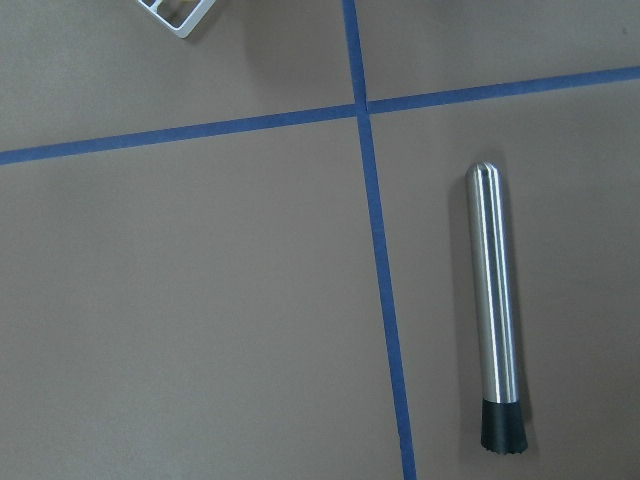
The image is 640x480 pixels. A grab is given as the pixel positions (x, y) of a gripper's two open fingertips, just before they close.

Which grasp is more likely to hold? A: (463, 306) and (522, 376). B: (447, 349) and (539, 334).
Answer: B

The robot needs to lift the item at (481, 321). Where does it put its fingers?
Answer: [[459, 306], [522, 302]]

